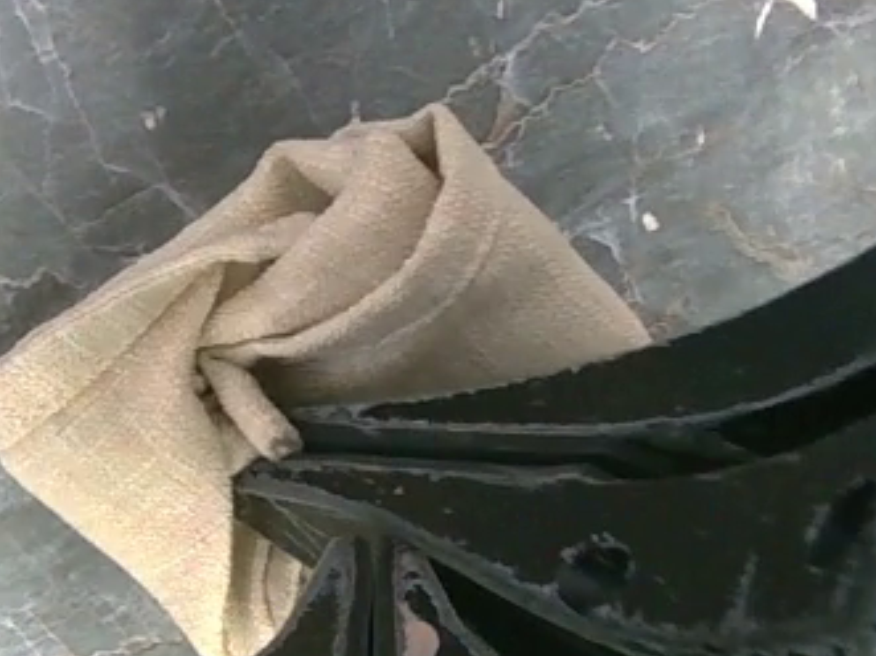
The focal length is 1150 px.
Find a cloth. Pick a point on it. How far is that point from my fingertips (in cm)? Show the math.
Where the fingertips would meet: pixel (374, 562), depth ≈ 14.9 cm
Cloth: pixel (374, 276), depth ≈ 15.8 cm
Ahead = object depth - fingertip depth = 15.8 - 14.9 = 0.9 cm
Right of the fingertips ≈ 0.0 cm
Down from the fingertips ≈ -3.8 cm
Total distance = sqrt(ahead^2 + right^2 + down^2) = sqrt(0.9^2 + 0.0^2 + (-3.8)^2) = 3.9 cm
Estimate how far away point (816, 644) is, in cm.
8.2
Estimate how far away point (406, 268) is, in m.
0.156
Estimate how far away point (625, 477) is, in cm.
12.4
